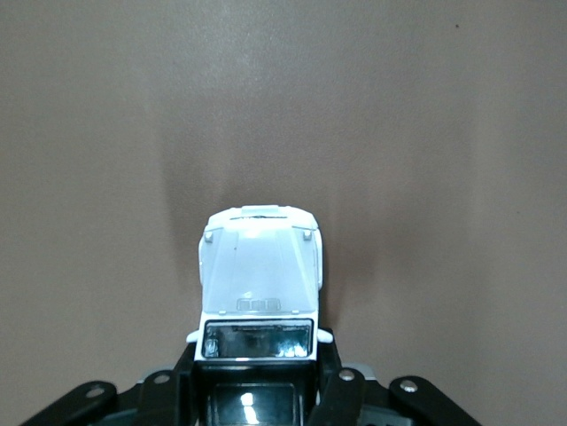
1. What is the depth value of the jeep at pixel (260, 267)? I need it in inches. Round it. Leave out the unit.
5
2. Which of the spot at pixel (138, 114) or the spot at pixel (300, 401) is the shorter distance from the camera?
spot at pixel (300, 401)
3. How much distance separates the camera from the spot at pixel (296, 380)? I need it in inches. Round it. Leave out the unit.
5
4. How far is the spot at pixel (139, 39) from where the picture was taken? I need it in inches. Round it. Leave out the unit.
6
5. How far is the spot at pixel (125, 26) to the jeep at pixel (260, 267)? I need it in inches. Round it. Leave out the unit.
5
